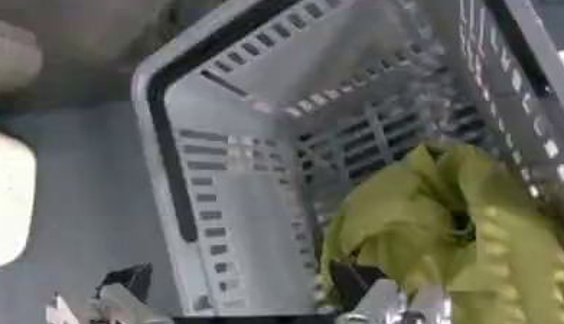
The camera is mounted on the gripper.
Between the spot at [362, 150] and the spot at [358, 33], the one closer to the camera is the spot at [358, 33].
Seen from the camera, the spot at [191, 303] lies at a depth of 392 millimetres.
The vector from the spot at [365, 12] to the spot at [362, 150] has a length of 183 millimetres.
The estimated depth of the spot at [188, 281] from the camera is 396 millimetres.
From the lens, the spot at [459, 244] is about 414 millimetres away.
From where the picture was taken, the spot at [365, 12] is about 424 millimetres away.
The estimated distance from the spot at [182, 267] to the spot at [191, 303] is 31 millimetres.
